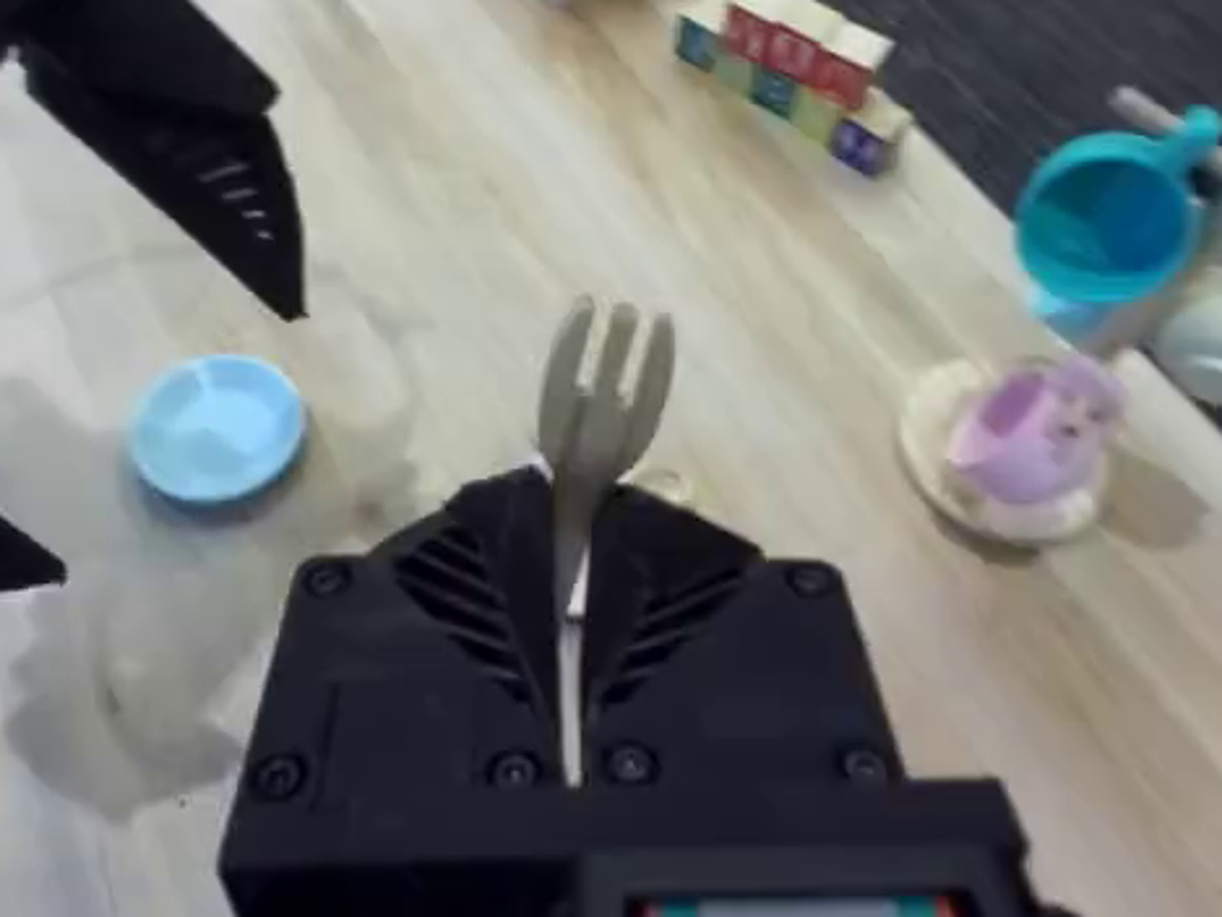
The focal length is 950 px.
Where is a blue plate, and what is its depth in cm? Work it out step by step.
Location: (220, 425)
Endpoints: (128, 433), (306, 433)
Span in pixels = 306 - 128 = 178 px
True span ~ 8.1 cm
Distance from the camera = focal length * true span / span in pixels = 950 * 8.1 / 178 = 43.2 cm
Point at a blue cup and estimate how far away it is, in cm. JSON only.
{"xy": [1113, 201], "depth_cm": 34.2}
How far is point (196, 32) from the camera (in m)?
0.258
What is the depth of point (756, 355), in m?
0.492
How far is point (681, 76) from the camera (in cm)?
59.7
